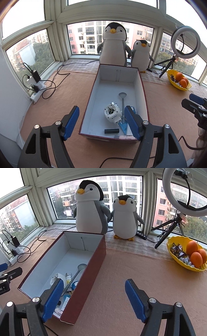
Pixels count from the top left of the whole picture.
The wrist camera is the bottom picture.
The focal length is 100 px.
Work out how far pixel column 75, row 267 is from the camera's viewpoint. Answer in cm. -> around 38.7 cm
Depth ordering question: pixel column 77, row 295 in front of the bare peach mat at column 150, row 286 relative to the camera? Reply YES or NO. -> YES
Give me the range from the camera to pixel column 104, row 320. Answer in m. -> around 0.239 m
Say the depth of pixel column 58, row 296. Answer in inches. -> around 3.5 in
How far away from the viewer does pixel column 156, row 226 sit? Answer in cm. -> around 46.4 cm
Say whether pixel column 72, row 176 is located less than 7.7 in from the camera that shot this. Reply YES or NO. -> NO
